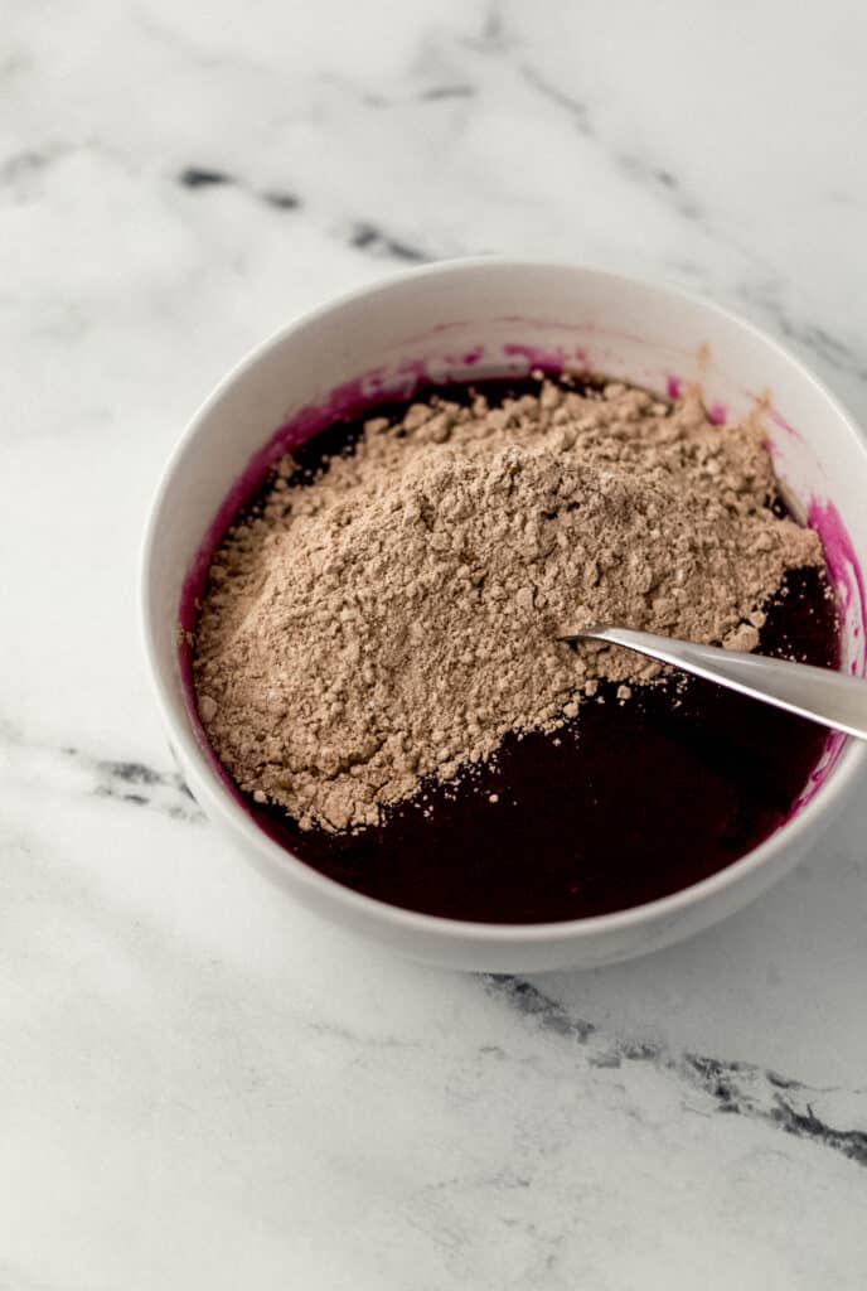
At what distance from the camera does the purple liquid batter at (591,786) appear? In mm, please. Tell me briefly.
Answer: I'd say 429 mm.
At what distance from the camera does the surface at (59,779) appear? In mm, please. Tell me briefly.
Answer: I'd say 482 mm.
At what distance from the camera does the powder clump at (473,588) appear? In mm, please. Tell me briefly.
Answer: I'd say 434 mm.
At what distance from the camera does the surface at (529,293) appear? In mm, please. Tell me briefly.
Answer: I'd say 473 mm.
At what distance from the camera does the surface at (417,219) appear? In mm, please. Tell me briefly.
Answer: I'd say 535 mm.
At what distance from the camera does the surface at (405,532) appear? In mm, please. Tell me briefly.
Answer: I'd say 434 mm.
